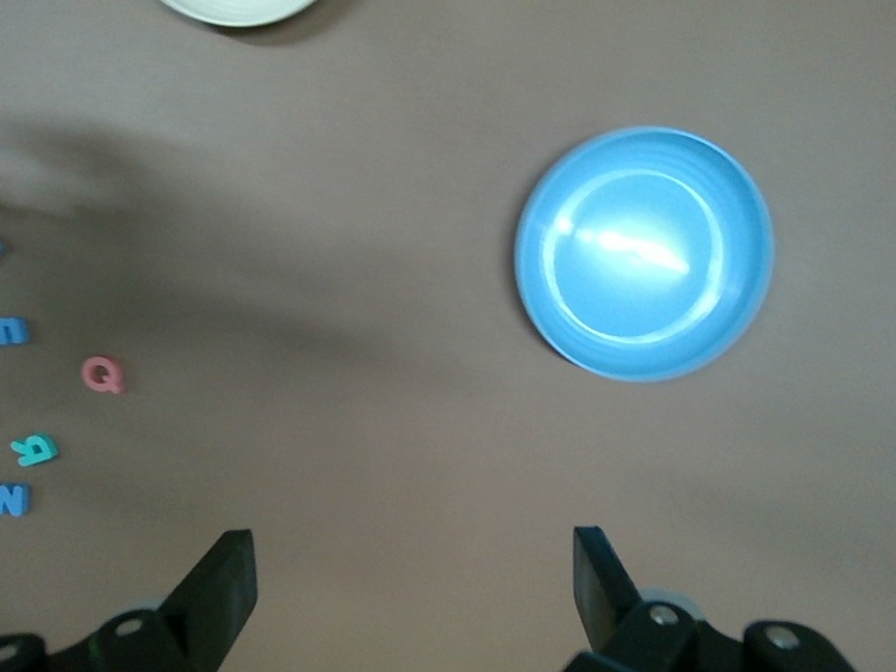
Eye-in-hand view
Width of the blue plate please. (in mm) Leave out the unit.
200

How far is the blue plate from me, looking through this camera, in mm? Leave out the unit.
442

